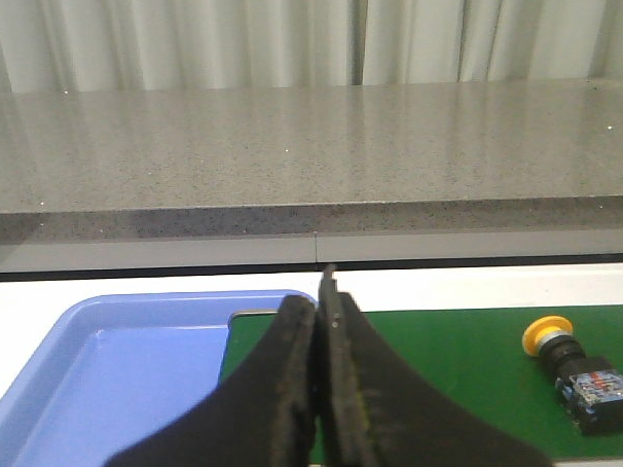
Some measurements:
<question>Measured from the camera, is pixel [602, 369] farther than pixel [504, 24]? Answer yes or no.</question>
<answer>no</answer>
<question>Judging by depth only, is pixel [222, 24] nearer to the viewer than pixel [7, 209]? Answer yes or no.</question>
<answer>no</answer>
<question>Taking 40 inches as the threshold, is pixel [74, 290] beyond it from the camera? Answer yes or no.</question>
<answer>no</answer>
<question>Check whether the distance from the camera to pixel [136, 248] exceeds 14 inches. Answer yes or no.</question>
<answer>yes</answer>
